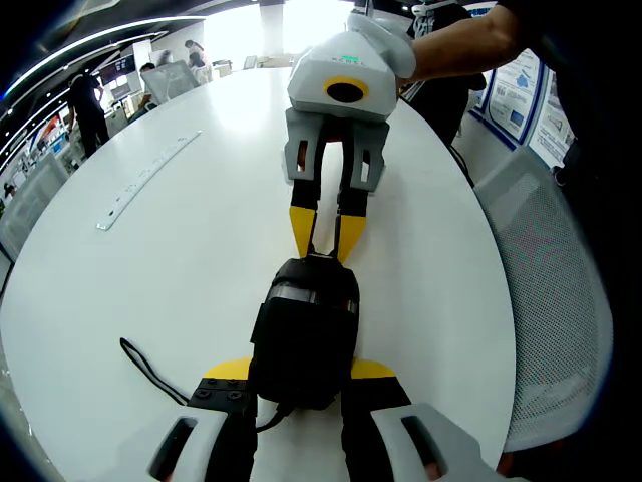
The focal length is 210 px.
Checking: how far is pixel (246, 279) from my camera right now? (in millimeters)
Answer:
185 mm
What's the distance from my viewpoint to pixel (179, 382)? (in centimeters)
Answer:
12.7 cm
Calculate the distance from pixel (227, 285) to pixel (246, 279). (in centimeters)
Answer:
1.9 cm
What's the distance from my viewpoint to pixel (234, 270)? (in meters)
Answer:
0.189 m
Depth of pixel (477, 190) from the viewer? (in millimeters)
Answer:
301 mm
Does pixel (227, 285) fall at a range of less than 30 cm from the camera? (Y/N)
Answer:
Y
